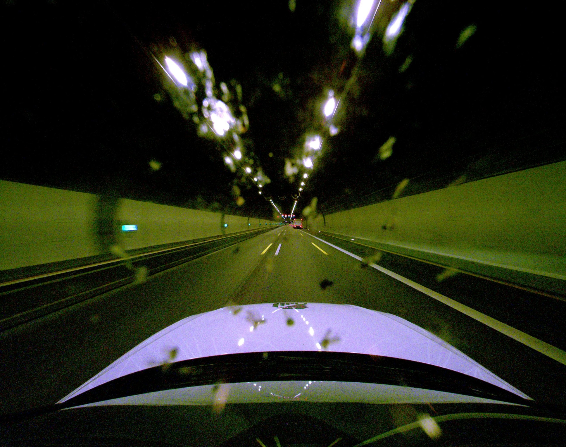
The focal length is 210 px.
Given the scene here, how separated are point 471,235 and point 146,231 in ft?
58.5

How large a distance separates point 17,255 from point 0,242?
62 centimetres

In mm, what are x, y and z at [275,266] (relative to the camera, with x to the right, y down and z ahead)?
(-397, 1563, 7628)

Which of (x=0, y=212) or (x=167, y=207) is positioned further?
(x=167, y=207)

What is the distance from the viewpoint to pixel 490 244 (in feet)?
24.2

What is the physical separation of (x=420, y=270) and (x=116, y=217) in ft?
48.9

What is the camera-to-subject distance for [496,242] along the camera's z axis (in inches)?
283

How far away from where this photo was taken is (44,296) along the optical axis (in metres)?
3.70

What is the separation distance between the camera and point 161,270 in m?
7.14

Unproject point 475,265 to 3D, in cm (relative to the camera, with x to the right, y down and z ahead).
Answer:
(617, 141, 694)

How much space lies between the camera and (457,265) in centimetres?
694

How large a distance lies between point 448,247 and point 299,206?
2194 inches

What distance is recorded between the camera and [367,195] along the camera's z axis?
1739 centimetres

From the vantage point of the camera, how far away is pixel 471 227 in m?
8.26

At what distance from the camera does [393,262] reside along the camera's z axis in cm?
810

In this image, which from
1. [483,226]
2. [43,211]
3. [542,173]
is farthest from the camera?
[43,211]

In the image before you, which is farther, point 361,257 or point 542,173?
point 361,257

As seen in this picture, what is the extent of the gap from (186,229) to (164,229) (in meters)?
3.60

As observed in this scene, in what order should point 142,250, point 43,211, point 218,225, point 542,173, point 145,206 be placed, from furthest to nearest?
1. point 218,225
2. point 145,206
3. point 142,250
4. point 43,211
5. point 542,173

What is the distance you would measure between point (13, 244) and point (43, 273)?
1869mm

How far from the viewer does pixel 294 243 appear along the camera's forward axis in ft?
54.2

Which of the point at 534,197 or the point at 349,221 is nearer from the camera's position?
the point at 534,197

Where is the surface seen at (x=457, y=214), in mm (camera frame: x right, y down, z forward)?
(7190, -343, 8946)
